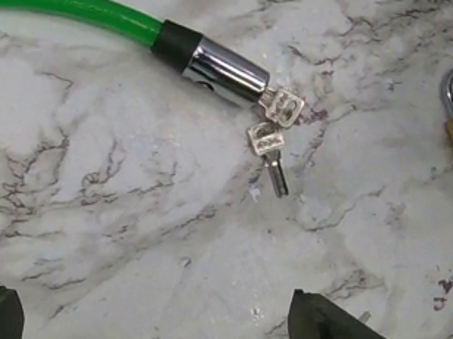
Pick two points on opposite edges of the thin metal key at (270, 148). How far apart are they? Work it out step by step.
Physical span: about 3.2 cm
Endpoints: (259, 124), (285, 178)
Apparent span = sqrt((285 - 259)^2 + (178 - 124)^2) = 60 px
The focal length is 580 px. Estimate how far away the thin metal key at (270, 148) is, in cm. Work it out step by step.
Distance from the camera = focal length * physical span / apparent span = 580 * 3.2 / 60 = 30.9 cm
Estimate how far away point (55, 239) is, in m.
0.280
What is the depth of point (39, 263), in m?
0.278
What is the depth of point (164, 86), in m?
0.291
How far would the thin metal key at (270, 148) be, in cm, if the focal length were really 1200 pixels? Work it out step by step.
Distance from the camera = focal length * physical span / apparent span = 1200 * 3.2 / 60 = 64.0 cm
